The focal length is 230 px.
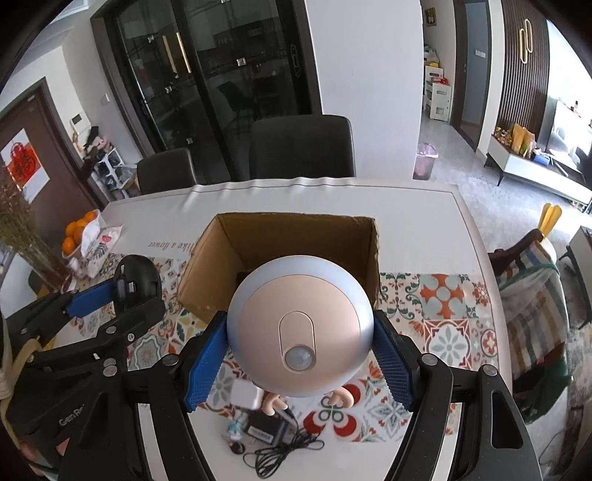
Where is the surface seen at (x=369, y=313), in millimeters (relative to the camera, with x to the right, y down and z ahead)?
(31, 26, 97)

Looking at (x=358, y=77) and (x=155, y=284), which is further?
(x=358, y=77)

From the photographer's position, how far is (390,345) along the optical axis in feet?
0.254

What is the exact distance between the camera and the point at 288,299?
0.291 ft

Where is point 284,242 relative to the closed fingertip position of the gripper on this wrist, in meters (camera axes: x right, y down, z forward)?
(-0.023, -0.054, 0.213)

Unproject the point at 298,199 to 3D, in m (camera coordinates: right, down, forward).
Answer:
(-0.004, -0.138, 0.559)

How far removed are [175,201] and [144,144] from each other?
1.455 metres

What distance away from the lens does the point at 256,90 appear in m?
1.172

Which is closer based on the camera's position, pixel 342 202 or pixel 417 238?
pixel 417 238

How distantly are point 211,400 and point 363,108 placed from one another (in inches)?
56.45

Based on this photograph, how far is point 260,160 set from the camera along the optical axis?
2.510ft

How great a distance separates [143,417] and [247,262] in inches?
15.08

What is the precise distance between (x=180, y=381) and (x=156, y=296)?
0.298 feet

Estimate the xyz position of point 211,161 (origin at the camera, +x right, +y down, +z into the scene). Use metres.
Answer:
(-0.736, -0.785, 1.704)

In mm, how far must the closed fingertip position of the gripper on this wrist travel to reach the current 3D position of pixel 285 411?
223

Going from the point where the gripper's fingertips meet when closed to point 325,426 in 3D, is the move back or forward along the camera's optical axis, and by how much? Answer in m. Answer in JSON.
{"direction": "forward", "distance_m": 0.128}

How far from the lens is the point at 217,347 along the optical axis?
8.6 centimetres

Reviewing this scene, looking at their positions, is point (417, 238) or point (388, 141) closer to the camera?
point (417, 238)

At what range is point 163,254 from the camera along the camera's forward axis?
1.713 ft

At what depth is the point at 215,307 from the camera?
33.8 centimetres

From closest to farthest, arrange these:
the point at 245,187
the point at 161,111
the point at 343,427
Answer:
the point at 343,427 → the point at 245,187 → the point at 161,111

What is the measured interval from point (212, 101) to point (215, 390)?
5.464 feet

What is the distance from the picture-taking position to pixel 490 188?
4.965 feet

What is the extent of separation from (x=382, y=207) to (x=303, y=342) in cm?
47.8

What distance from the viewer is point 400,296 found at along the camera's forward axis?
36.2 cm

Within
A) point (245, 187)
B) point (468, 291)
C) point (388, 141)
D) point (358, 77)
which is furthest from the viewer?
point (388, 141)

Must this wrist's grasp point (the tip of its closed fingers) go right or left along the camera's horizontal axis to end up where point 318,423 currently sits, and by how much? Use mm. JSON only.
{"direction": "right", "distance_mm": 27}
